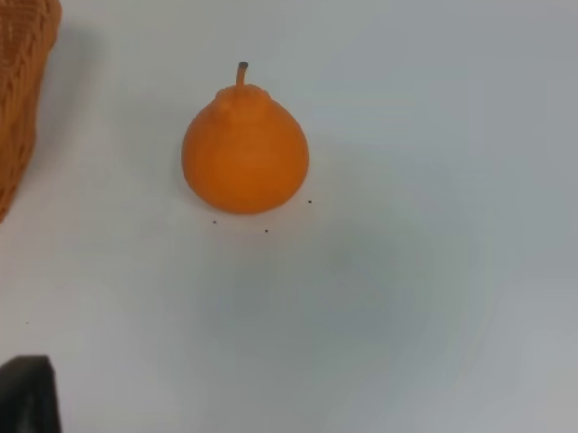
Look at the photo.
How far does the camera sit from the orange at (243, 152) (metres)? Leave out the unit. 0.467
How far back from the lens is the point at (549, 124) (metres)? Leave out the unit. 0.560
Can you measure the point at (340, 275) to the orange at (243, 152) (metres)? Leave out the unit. 0.099
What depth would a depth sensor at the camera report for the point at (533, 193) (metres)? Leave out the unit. 0.513
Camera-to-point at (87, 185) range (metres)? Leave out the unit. 0.521
